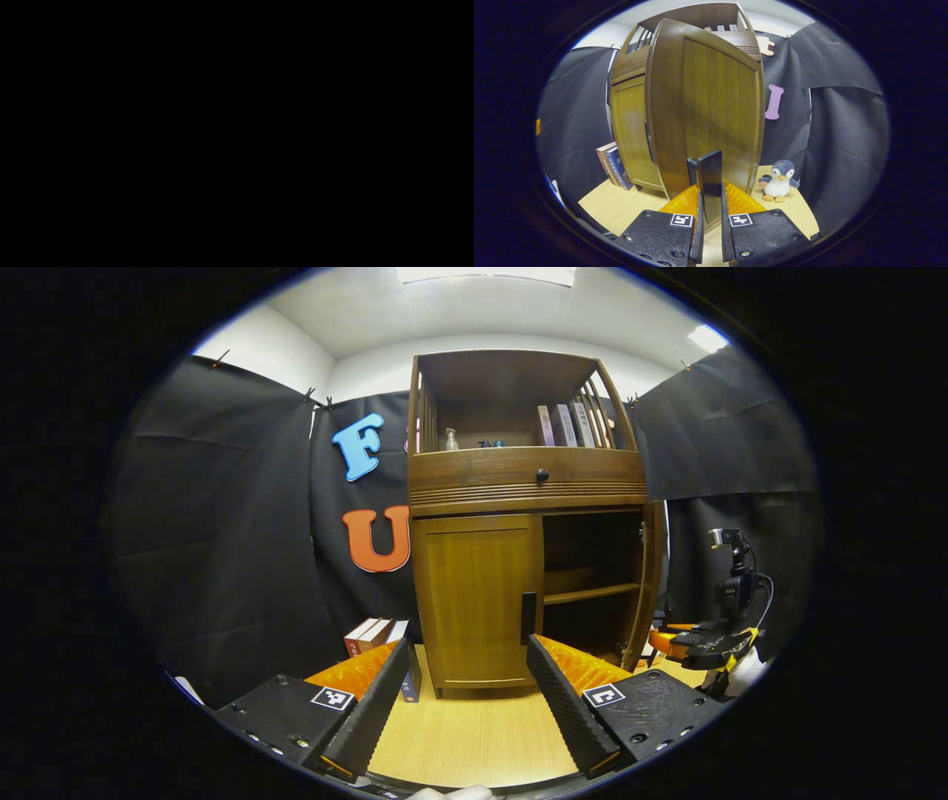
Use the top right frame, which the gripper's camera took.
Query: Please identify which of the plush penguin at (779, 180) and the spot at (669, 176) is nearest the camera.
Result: Closer: the spot at (669, 176)
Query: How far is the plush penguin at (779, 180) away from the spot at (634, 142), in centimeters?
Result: The distance is about 61.1 cm.
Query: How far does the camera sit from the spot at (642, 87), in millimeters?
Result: It's roughly 311 mm from the lens.
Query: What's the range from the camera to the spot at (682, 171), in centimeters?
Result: I'd say 15.4 cm.
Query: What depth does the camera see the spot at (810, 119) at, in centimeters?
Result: Somewhere near 77.1 cm.
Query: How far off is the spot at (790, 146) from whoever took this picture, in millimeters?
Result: Close to 892 mm.
